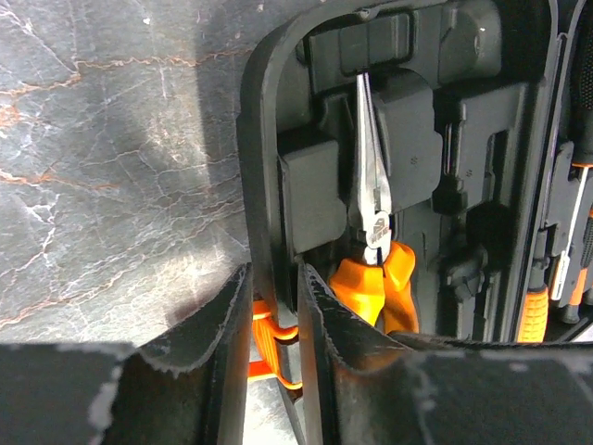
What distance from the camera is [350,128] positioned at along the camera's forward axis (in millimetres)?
145

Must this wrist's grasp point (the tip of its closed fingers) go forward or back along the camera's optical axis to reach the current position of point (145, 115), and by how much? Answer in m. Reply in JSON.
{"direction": "back", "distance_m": 0.019}

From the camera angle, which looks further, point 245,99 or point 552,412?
point 245,99

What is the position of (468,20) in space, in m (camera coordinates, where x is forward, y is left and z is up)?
(0.180, -0.076, 0.089)

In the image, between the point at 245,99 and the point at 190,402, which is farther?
the point at 245,99

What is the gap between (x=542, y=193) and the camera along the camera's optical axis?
22.1 cm

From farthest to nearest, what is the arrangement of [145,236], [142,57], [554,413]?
[145,236] → [142,57] → [554,413]

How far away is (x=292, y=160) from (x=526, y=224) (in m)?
0.154

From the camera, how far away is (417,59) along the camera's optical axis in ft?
0.561

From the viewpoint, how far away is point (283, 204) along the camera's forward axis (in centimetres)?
13.4

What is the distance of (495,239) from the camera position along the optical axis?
0.224 metres

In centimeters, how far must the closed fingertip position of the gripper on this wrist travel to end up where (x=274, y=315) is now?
1.7

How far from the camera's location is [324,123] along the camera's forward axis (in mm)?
145

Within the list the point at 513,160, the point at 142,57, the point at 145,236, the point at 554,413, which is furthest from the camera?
the point at 513,160

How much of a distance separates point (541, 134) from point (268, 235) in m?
0.149

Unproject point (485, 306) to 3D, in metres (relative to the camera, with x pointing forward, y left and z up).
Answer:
(0.236, -0.109, -0.049)

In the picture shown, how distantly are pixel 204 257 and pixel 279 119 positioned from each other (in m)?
0.062

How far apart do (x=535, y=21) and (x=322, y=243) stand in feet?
0.438

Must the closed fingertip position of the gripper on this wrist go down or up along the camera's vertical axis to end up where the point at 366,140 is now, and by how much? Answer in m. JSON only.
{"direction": "up", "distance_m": 0.048}

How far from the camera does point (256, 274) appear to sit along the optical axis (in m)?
0.156

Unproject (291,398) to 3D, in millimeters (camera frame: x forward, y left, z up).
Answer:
(186, 3, -82)

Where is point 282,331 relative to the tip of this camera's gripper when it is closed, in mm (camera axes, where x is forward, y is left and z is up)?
(6, -3, -23)

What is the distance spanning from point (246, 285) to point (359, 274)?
0.058 metres

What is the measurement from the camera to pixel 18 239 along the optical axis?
123mm

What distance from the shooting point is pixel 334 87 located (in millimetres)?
151

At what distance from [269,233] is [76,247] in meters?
0.066
